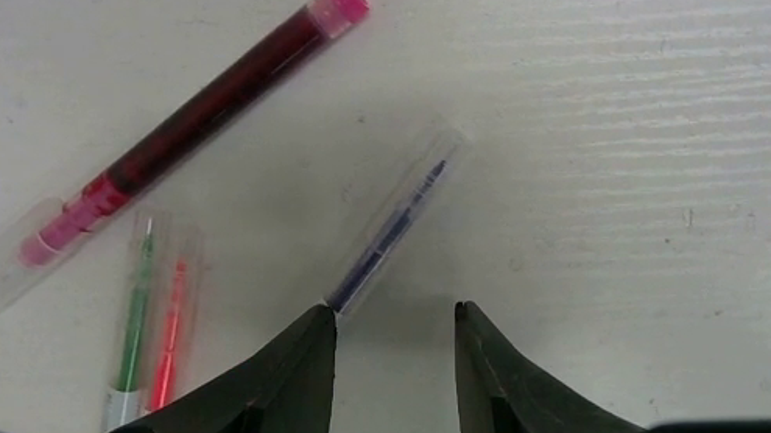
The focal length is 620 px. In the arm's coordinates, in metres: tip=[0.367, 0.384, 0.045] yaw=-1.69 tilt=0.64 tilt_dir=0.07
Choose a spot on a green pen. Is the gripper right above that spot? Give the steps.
Green pen: pixel (139, 302)
Where the gripper would land: (401, 301)
Gap right in the image ≈ -0.071 m
Gap up in the image ≈ -0.002 m
Image right, in the arm's axes = (cos(yaw), sin(yaw)) = (cos(-1.69), sin(-1.69)) = (-0.119, -0.993)
Image up, in the arm's axes = (-sin(yaw), cos(yaw)) = (0.993, -0.119)
Move = gap right × image right + gap up × image up = -0.071 × (-0.119, -0.993) + (-0.002) × (0.993, -0.119) = (0.006, 0.071) m
New position = tip + move = (0.367, 0.384) + (0.006, 0.071) = (0.373, 0.455) m
Length of the move = √(0.006² + 0.071²) = 0.071 m
Lined up (within 0.02 m)? 0.071 ≥ 0.02, so no
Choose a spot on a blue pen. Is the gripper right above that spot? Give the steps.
Blue pen: pixel (388, 225)
Where the gripper would land: (401, 301)
Gap right in the image ≈ -0.002 m
Gap up in the image ≈ 0.020 m
Image right, in the arm's axes = (cos(yaw), sin(yaw)) = (cos(-1.69), sin(-1.69)) = (-0.119, -0.993)
Image up, in the arm's axes = (-sin(yaw), cos(yaw)) = (0.993, -0.119)
Move = gap right × image right + gap up × image up = -0.002 × (-0.119, -0.993) + 0.020 × (0.993, -0.119) = (0.020, 0.000) m
New position = tip + move = (0.367, 0.384) + (0.020, 0.000) = (0.387, 0.384) m
Length of the move = √(0.020² + 0.000²) = 0.02000 m
Lined up (within 0.02 m)? 0.02000 ≥ 0.02, so no
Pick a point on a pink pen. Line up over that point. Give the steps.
Pink pen: pixel (187, 122)
Where the gripper would land: (401, 301)
Gap right in the image ≈ -0.048 m
Gap up in the image ≈ 0.047 m
Image right, in the arm's axes = (cos(yaw), sin(yaw)) = (cos(-1.69), sin(-1.69)) = (-0.119, -0.993)
Image up, in the arm's axes = (-sin(yaw), cos(yaw)) = (0.993, -0.119)
Move = gap right × image right + gap up × image up = -0.048 × (-0.119, -0.993) + 0.047 × (0.993, -0.119) = (0.052, 0.042) m
New position = tip + move = (0.367, 0.384) + (0.052, 0.042) = (0.419, 0.426) m
Length of the move = √(0.052² + 0.042²) = 0.067 m
Lined up to begin with (within 0.02 m)? 0.067 ≥ 0.02, so no
